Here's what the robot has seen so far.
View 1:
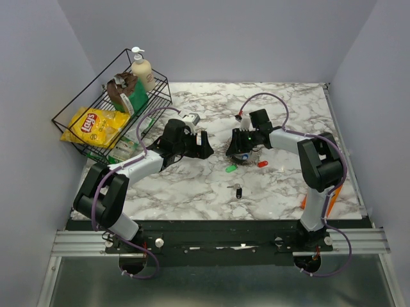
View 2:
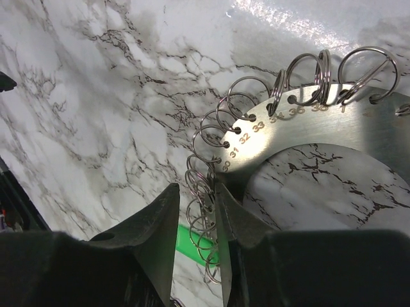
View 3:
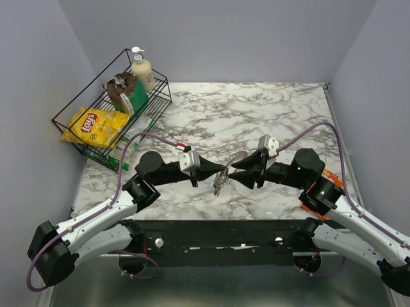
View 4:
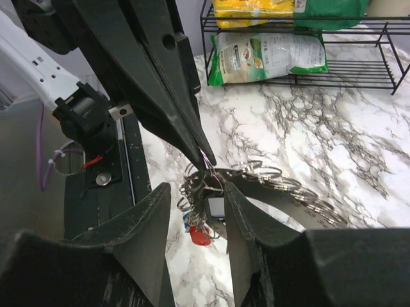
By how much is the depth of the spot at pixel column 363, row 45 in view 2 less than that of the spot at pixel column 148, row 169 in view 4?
39.9 cm.
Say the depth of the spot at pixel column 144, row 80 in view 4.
15.2 cm.
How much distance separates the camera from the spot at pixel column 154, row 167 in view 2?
19.8 cm.
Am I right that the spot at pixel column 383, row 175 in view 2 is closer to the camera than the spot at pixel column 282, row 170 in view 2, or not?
Yes.
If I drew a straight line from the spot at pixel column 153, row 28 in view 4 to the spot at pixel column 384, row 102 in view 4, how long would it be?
58.2 cm.
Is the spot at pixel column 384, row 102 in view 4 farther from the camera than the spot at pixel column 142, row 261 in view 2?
Yes.
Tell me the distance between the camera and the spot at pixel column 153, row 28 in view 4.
14.9 cm.
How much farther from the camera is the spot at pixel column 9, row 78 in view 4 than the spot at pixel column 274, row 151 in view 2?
51.1 cm.
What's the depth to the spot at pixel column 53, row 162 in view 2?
30.8 cm.
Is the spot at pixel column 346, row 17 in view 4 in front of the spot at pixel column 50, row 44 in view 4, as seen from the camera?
No.
